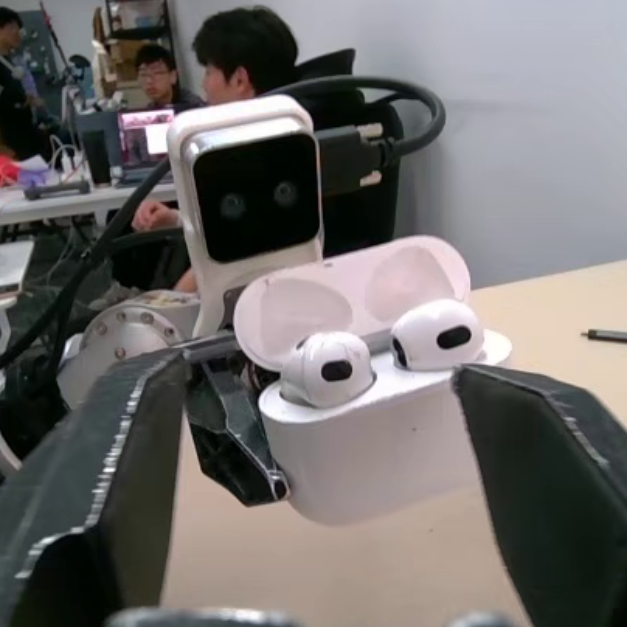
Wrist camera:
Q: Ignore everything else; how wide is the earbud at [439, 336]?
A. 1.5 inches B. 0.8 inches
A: B
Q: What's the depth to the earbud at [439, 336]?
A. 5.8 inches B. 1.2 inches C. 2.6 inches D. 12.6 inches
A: A
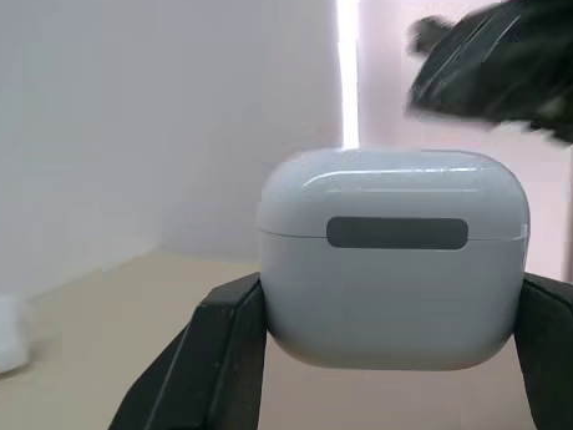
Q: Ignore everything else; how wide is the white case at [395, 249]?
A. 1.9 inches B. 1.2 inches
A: A
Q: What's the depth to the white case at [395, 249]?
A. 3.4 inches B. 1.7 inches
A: A
